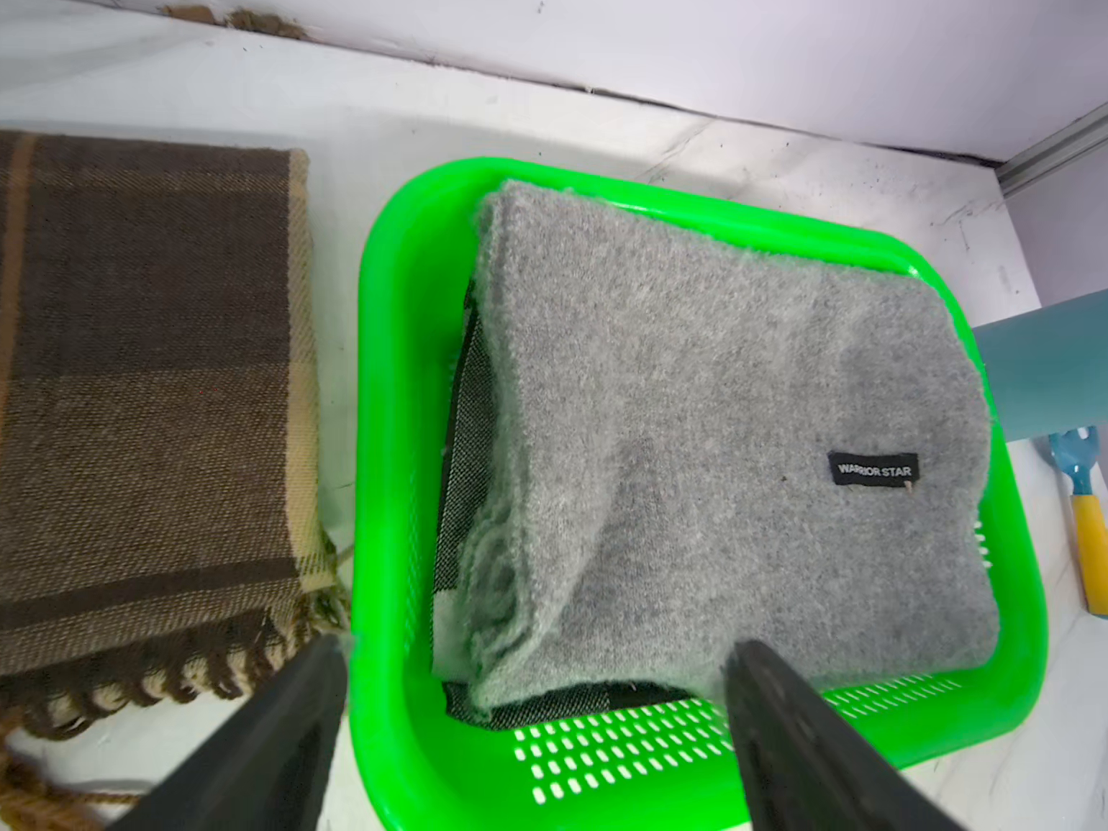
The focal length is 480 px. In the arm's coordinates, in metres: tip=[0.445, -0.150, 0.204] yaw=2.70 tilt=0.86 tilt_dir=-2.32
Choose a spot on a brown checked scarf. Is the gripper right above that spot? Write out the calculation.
Brown checked scarf: pixel (101, 553)
Spot straight below the gripper: (441, 612)
Offset right in the picture: about -0.133 m
Offset up in the picture: about 0.024 m
Picture right, in the arm's axes = (cos(yaw), sin(yaw)) = (cos(2.70), sin(2.70)) = (-0.904, 0.427)
Picture up, in the arm's axes = (-sin(yaw), cos(yaw)) = (-0.427, -0.904)
Move = offset right * picture right + offset up * picture up = -0.133 * (-0.904, 0.427) + 0.024 * (-0.427, -0.904) = (0.110, -0.078) m
Target = tip + move = (0.445, -0.150) + (0.110, -0.078) = (0.555, -0.228) m
Distance to move = sqrt(0.110^2 + (-0.078)^2) = 0.135 m
Lined up (within 0.02 m)? 0.135 >= 0.02, so no
